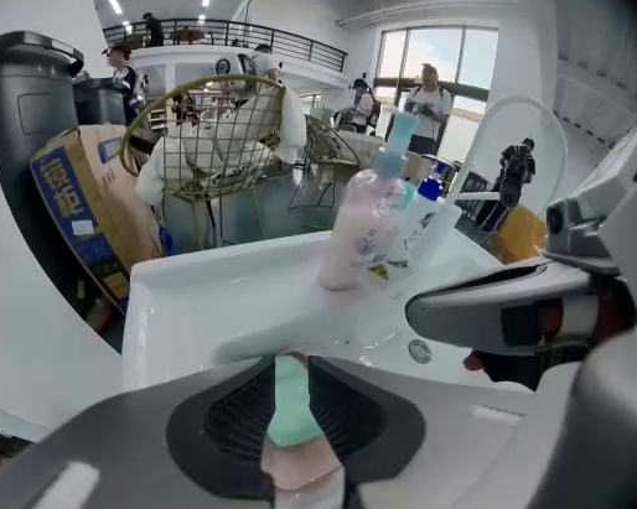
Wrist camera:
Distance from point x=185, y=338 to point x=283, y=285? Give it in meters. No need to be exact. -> 0.12 m
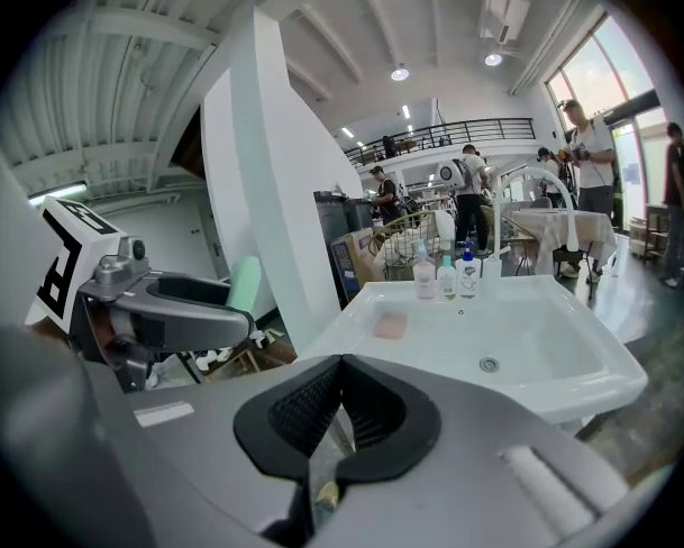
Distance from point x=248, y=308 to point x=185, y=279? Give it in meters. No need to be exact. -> 0.08 m
